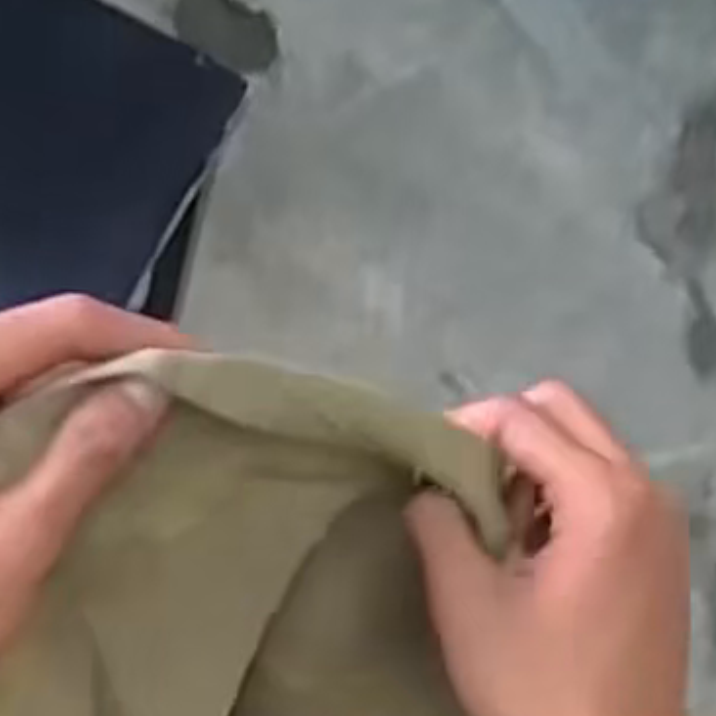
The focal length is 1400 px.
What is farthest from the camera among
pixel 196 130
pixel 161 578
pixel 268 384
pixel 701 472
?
pixel 701 472

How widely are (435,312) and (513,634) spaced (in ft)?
3.550

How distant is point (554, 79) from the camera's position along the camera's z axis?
1.521 meters

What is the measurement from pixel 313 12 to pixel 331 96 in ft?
0.294

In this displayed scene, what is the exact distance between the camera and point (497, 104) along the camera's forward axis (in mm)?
1514

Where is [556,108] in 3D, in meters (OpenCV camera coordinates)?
(0.206, -0.260, 1.521)

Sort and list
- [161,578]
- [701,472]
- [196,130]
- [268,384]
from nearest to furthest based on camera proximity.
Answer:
[268,384] < [161,578] < [196,130] < [701,472]

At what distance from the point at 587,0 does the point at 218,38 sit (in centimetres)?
38.9

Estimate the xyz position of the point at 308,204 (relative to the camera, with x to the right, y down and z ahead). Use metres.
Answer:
(-0.054, -0.162, 1.505)

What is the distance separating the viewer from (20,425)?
0.353 meters

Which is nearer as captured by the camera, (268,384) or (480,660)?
(268,384)

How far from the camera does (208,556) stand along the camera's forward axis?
1.399ft

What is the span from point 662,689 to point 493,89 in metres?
1.167

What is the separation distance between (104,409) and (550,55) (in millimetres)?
1241

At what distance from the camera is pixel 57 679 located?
40.4 cm

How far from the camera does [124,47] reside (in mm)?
895

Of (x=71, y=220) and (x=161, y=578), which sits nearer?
(x=161, y=578)

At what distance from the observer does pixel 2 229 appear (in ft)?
3.185

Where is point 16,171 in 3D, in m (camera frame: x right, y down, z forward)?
(-0.233, -0.128, 0.951)

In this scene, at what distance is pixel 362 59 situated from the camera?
58.55 inches

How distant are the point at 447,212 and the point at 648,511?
110.5 centimetres

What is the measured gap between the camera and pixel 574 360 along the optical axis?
1.477 meters

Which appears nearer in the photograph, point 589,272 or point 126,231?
point 126,231
